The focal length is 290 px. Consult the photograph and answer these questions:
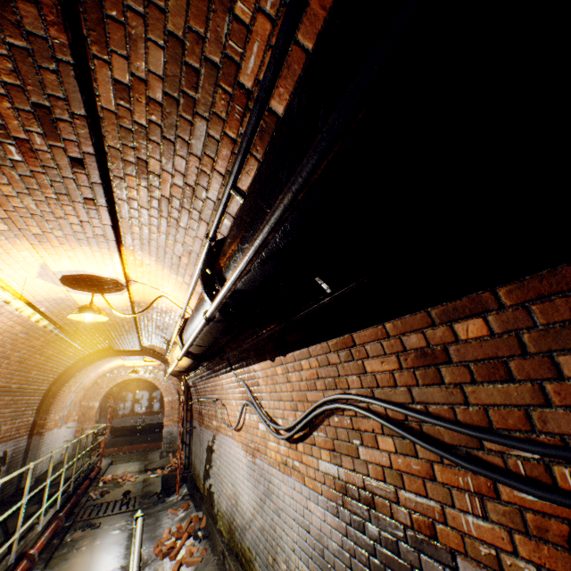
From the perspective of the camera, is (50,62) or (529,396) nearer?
(529,396)

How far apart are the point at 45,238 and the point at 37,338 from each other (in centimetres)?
426

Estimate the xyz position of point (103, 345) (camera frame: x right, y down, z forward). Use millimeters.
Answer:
(-5753, 1908, 9047)

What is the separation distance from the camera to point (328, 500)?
2.31 metres

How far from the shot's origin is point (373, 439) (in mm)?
1859

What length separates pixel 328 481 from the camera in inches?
91.4

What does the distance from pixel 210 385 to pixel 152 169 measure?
5.78 meters

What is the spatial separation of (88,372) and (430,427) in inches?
537

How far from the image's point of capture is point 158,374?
50.9 feet

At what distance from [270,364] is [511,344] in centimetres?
250

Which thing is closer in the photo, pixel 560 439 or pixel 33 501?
pixel 560 439

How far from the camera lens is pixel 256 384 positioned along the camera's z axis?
12.6ft

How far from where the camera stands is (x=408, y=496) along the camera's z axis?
1604mm

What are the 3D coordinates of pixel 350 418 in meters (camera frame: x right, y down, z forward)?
(0.47, 0.97, 2.07)

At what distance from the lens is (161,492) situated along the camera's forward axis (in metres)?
9.38

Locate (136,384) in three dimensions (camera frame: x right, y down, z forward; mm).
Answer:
(-14479, 9696, 27828)

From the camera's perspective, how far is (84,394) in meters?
13.6

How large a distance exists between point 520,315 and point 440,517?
1.11 m

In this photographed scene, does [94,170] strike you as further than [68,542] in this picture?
No

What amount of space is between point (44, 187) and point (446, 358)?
3.01 m

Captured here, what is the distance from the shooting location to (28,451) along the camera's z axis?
8281 mm

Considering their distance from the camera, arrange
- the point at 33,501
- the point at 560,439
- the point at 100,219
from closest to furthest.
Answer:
the point at 560,439, the point at 100,219, the point at 33,501

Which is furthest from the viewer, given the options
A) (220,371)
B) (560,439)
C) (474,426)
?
(220,371)
